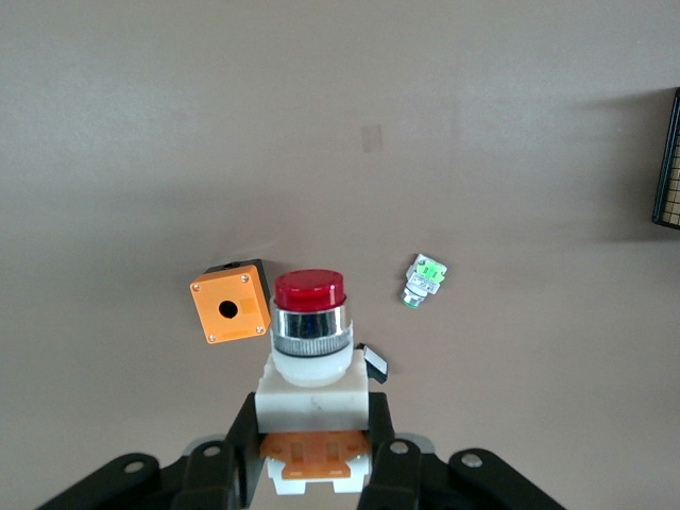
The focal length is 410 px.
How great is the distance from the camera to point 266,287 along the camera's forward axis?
515 mm

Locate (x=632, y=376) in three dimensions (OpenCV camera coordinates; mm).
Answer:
(399, 162, 563)

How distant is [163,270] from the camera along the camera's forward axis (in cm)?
52.3

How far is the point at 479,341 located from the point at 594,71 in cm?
34.8

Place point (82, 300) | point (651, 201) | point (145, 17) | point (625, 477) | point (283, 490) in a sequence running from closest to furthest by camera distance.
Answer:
1. point (283, 490)
2. point (145, 17)
3. point (651, 201)
4. point (82, 300)
5. point (625, 477)

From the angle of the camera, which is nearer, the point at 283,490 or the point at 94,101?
the point at 283,490

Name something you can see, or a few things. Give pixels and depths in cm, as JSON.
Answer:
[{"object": "red button", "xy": [310, 330], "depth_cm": 12.7}, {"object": "orange box", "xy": [231, 303], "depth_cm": 48.4}]

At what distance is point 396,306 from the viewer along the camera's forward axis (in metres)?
0.535

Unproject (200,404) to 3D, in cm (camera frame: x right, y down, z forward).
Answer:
(-20.1, 20.3, 57.6)

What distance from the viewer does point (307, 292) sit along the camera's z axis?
126 millimetres

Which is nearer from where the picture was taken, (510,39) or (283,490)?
(283,490)

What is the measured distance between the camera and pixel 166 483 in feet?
0.357

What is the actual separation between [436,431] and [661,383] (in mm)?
317

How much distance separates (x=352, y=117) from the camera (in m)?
0.473

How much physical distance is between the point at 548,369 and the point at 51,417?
0.702 meters

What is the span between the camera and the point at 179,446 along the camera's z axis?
23.42 inches

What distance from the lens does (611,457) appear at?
0.599 metres

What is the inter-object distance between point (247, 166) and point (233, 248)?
103 millimetres
